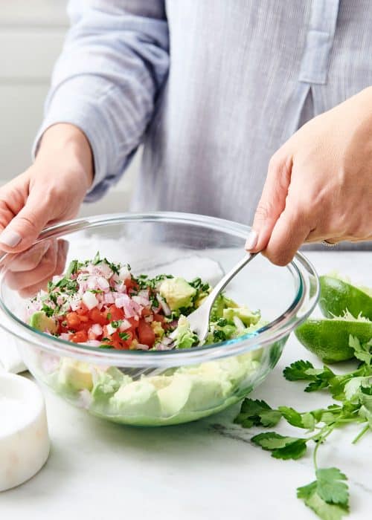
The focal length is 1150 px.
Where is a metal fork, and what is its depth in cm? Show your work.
Location: (196, 316)
Endpoints: (137, 377), (256, 252)
Apparent size = sqrt((256 - 137)^2 + (377 - 252)^2) = 173 px
Actual size: about 13.3 cm
Depth = focal length * actual size / apparent size = 1150 * 13.3 / 173 = 88.4 cm
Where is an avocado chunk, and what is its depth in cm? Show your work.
Location: (135, 400)
Endpoints: (109, 402), (158, 398)
Apparent size = sqrt((158 - 109)^2 + (402 - 398)^2) = 49 px
Actual size: about 3.4 cm
Depth = focal length * actual size / apparent size = 1150 * 3.4 / 49 = 79.8 cm
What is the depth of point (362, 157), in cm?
87.2
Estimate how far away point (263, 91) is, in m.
1.152
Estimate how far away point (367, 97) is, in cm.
88.0
